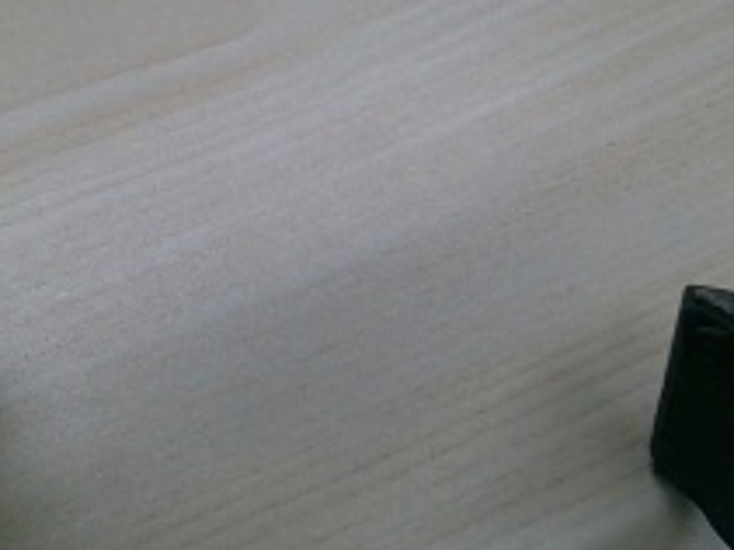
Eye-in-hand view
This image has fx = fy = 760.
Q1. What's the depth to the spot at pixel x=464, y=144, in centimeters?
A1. 12.9 cm

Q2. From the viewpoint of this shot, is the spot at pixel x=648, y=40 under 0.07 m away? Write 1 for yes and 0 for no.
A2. 0

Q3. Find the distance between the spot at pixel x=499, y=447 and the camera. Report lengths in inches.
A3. 4.3 in

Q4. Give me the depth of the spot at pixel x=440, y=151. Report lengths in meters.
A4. 0.128 m

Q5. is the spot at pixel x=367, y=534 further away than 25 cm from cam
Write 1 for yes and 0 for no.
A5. 0

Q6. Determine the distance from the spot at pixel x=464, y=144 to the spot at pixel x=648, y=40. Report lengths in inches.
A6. 1.7 in

